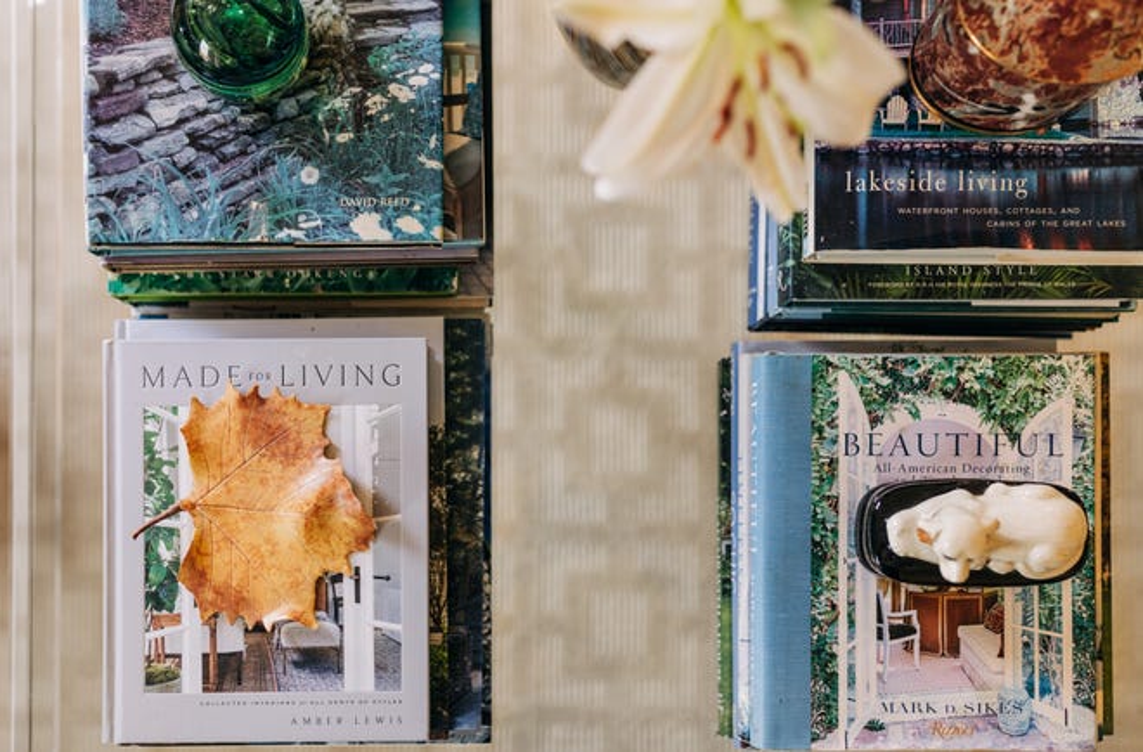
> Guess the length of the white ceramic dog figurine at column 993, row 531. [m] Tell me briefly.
Estimated 0.121 m.
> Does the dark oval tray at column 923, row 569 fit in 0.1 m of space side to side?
yes
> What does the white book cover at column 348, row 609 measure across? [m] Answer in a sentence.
It measures about 0.215 m.
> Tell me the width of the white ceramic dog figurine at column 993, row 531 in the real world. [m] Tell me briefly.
Somewhere near 0.053 m.
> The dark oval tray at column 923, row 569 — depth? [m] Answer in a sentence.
The depth is 0.865 m.
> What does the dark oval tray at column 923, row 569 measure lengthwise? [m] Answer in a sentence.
It comes to about 0.149 m.
